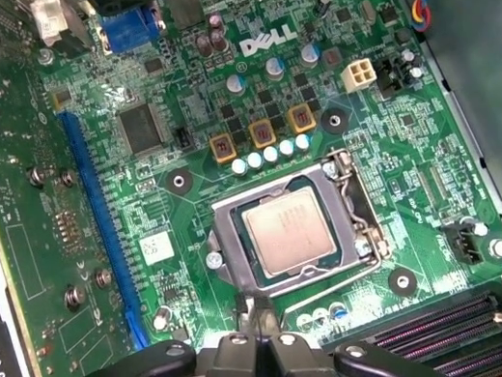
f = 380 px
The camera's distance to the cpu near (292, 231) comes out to 0.16 metres.
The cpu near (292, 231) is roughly 0.03 metres across.
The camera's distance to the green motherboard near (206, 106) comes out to 0.18 metres.
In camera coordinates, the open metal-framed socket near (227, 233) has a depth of 0.16 metres.
